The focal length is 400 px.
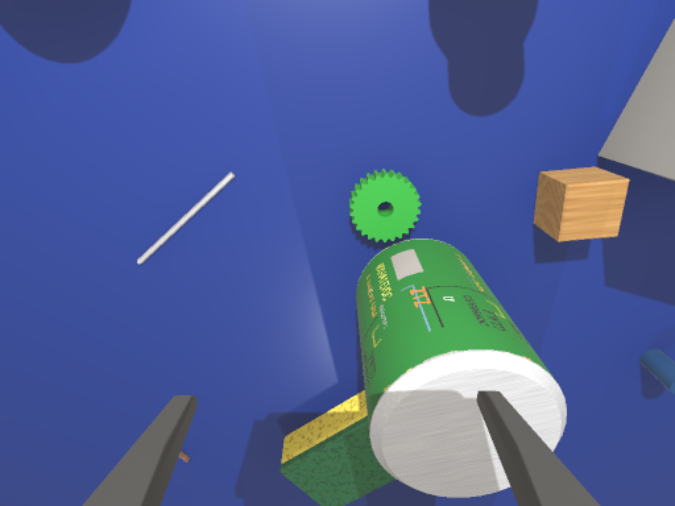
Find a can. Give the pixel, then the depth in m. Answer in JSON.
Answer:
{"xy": [443, 368], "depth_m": 0.136}

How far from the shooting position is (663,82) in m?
0.18

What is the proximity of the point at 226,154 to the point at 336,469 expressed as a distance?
215 millimetres

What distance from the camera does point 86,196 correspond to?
8.74 inches

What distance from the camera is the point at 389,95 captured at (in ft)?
0.66

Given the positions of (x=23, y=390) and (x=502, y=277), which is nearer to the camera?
(x=502, y=277)

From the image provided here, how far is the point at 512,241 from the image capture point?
235 millimetres

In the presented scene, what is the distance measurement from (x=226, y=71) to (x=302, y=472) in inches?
9.88

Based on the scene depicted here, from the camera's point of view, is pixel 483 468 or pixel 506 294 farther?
pixel 506 294

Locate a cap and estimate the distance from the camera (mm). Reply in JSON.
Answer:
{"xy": [659, 366], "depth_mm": 256}

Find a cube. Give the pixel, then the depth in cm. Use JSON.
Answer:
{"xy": [580, 203], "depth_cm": 19.5}

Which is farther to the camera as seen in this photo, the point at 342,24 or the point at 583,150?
the point at 583,150

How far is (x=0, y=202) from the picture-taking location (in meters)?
0.22

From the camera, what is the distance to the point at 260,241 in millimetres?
234

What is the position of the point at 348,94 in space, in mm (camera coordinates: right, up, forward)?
(6, 80, 201)

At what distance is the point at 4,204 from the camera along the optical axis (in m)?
0.22

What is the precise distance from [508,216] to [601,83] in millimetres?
78

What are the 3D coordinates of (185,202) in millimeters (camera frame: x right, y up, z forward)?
(-85, 28, 224)

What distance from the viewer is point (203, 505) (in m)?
0.33

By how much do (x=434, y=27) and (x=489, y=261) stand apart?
0.431ft

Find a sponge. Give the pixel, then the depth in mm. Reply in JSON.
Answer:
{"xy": [335, 456], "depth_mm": 265}

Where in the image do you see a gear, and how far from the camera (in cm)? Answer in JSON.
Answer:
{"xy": [389, 216], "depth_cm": 21.5}
